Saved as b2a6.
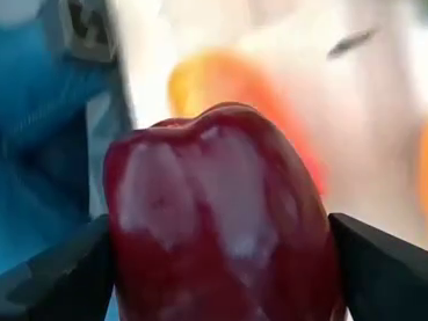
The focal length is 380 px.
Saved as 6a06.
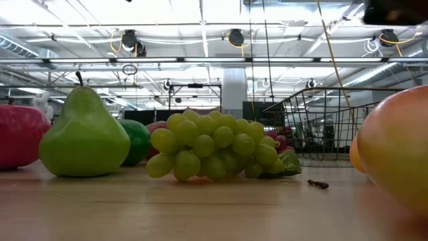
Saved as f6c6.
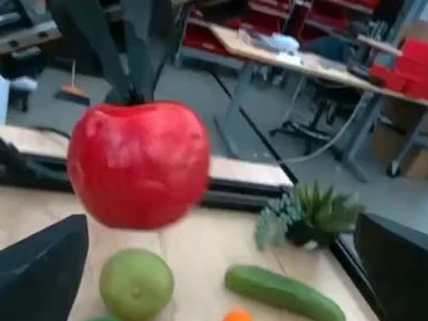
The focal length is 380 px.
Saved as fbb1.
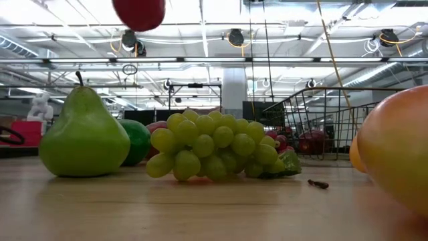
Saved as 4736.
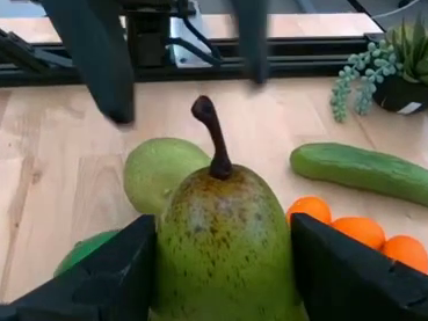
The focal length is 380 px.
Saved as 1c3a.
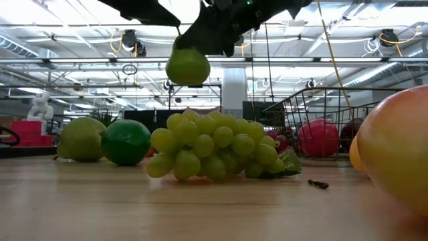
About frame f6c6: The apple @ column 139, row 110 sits 18.2 centimeters from the camera.
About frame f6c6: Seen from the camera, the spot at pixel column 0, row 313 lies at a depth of 6.3 centimeters.
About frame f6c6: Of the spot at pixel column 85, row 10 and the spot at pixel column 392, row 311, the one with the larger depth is the spot at pixel column 85, row 10.
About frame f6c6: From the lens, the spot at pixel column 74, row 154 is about 18.2 centimeters away.
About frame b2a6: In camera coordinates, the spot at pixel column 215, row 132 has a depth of 8.8 centimeters.
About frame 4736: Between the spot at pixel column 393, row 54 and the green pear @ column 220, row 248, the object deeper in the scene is the spot at pixel column 393, row 54.
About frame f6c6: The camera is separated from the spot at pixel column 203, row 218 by 61.1 centimeters.
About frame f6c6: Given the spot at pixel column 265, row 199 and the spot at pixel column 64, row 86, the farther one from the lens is the spot at pixel column 64, row 86.
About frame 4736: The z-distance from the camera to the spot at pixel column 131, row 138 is 40.9 centimeters.
